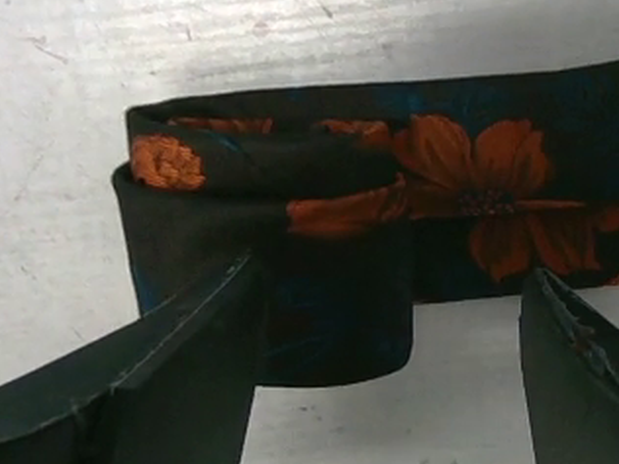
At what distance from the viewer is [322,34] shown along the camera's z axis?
0.18 m

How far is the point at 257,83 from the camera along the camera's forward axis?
188 mm

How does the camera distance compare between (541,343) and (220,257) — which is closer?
(541,343)

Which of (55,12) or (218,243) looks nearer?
(218,243)

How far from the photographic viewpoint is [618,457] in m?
0.07

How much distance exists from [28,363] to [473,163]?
0.426 feet

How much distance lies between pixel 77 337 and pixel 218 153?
8.4 centimetres

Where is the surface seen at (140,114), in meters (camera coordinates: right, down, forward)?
(-0.036, -0.025, 0.170)

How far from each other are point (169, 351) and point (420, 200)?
0.09 meters

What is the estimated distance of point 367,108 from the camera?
17.6 centimetres

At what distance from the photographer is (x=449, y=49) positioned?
178 mm

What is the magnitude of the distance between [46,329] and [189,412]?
0.388 feet

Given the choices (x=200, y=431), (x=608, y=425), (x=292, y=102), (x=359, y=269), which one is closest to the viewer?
(x=608, y=425)

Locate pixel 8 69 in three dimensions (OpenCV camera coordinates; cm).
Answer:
(-7.3, -4.0, 19.8)

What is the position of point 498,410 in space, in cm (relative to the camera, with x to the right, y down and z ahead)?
(4.9, 4.6, 19.8)

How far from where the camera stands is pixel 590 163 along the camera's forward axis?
16.6 centimetres

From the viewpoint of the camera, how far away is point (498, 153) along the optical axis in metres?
0.17

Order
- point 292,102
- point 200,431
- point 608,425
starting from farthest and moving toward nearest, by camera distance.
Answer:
point 292,102 > point 200,431 > point 608,425

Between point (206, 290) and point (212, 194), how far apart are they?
3.4 cm

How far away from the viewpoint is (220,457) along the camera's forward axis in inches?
4.91

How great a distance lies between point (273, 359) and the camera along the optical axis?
16.3 centimetres

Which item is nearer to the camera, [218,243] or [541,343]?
[541,343]

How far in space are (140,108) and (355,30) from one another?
0.176 feet
